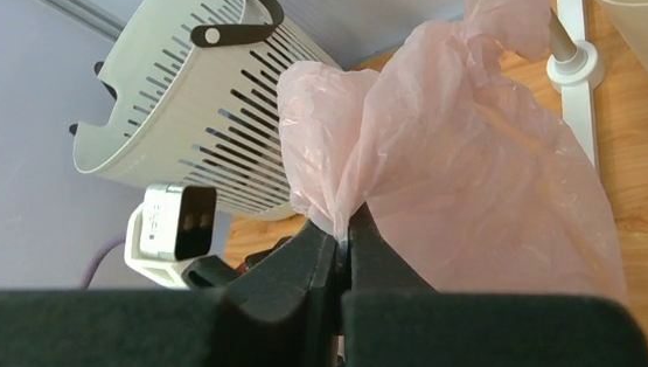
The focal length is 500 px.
Give the depth of point (259,85) relative to the camera. Roughly 62.4cm.
Straight-line distance, point (227,64) to point (636,222)? Roughly 45.9cm.
Which has more distance from the camera: point (140,164) or point (202,6)? Point (202,6).
Which one is more distant from the lens: point (636,222) or point (369,284)? Point (636,222).
Looking at this photo, what's the depth of point (227,64)? Roughly 58.4cm.
What is the true 3D distance from point (262,23) to point (140,164)? Roughly 22.3cm.
